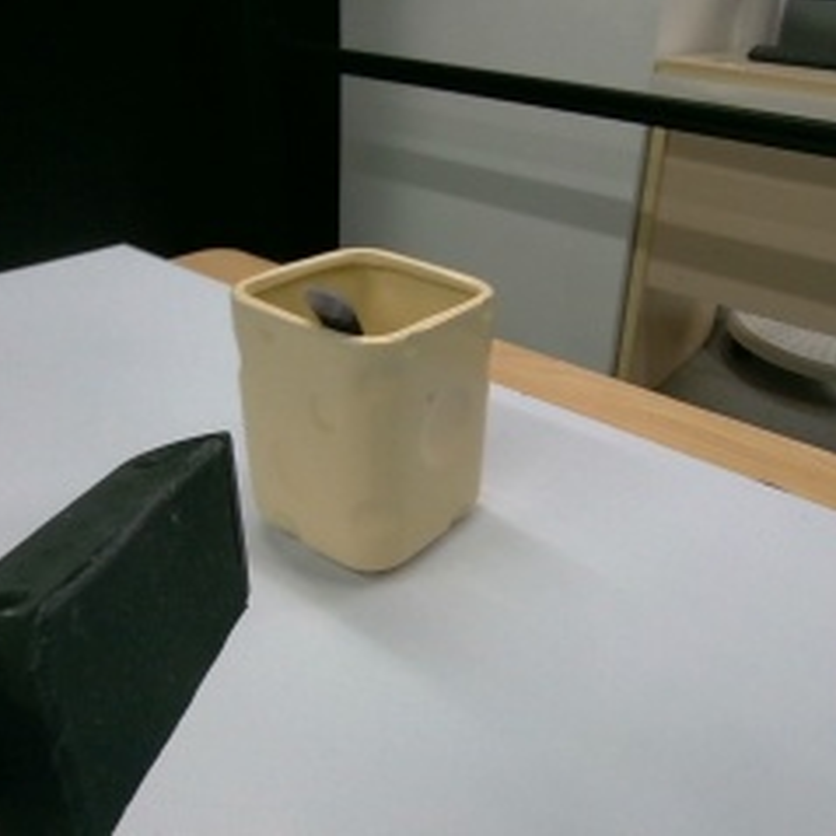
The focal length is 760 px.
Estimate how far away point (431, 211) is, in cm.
175.4
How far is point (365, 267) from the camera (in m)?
0.33
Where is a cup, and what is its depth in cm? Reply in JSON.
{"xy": [365, 404], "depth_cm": 26.4}
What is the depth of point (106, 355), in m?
0.47
